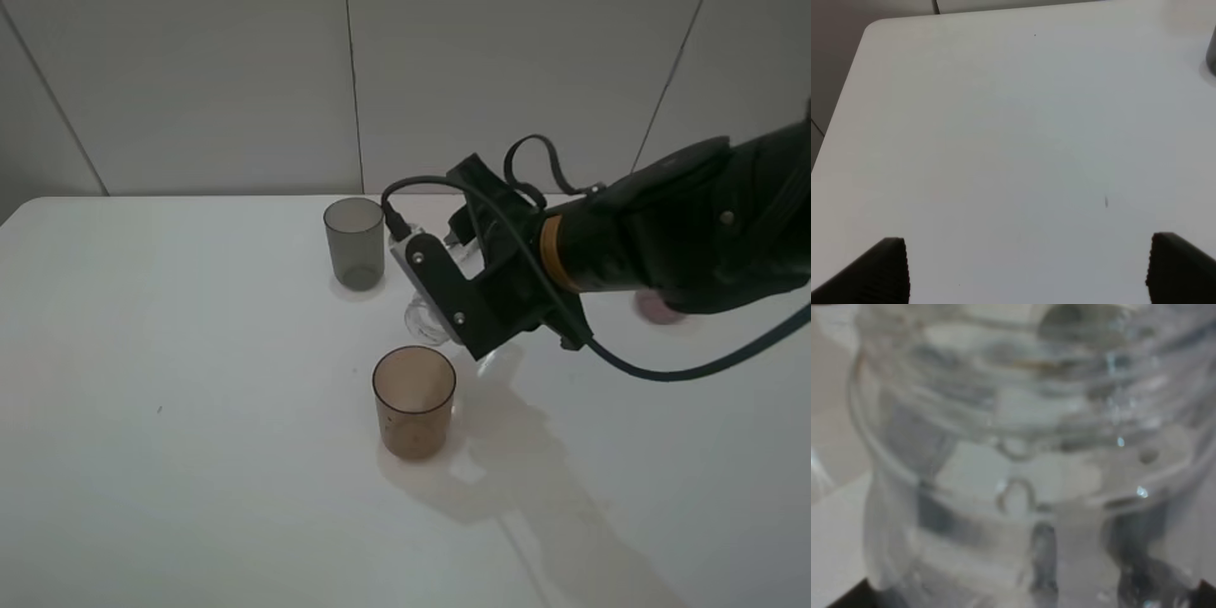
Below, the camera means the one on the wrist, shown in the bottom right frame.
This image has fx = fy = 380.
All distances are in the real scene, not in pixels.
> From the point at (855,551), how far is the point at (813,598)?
approximately 0.042 m
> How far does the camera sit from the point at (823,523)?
approximately 0.239 m
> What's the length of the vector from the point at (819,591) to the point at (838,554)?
approximately 0.032 m
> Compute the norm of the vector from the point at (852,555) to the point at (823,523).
approximately 0.047 m
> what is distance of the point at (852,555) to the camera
approximately 0.276 m
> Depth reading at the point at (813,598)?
approximately 0.270 m
